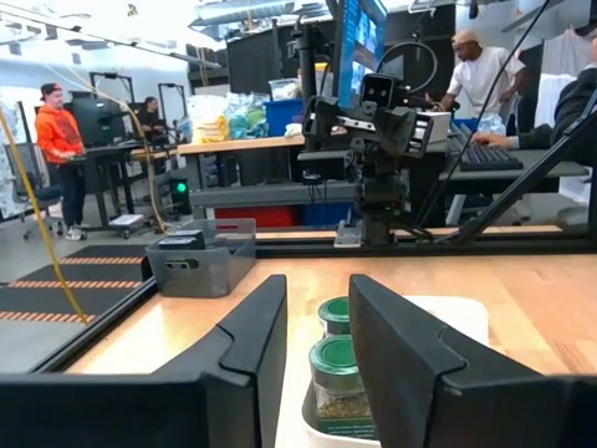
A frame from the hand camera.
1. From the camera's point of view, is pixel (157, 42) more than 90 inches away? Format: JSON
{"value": true}
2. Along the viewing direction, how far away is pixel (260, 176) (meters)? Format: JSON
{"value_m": 2.669}
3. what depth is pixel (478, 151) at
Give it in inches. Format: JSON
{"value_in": 54.9}
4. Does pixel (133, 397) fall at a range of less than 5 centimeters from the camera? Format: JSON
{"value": true}
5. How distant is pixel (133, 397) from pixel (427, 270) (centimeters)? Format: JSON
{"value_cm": 67.9}
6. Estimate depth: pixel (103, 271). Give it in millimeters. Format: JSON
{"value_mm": 3278}
